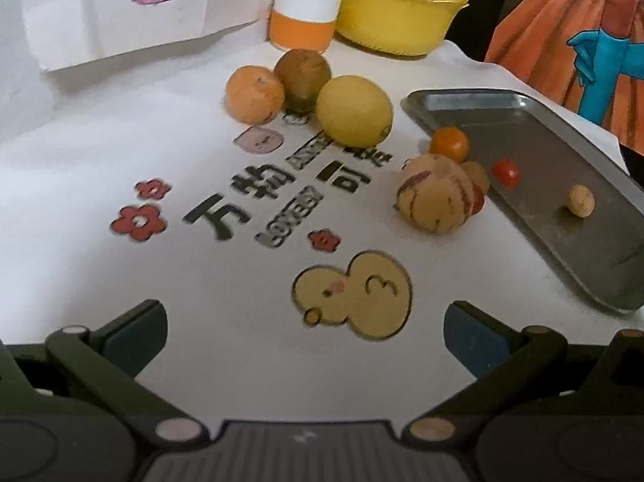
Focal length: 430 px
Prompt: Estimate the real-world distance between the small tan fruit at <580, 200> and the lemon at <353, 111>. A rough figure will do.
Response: Roughly 21 cm

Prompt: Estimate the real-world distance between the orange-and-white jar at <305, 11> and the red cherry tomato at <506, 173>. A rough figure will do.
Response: Roughly 29 cm

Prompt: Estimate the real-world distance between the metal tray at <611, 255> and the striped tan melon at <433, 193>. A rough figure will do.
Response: Roughly 19 cm

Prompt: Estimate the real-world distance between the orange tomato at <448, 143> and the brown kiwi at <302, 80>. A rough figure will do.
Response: Roughly 13 cm

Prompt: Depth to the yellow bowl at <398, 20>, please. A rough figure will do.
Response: Roughly 50 cm

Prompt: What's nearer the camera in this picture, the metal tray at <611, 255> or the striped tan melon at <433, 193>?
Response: The striped tan melon

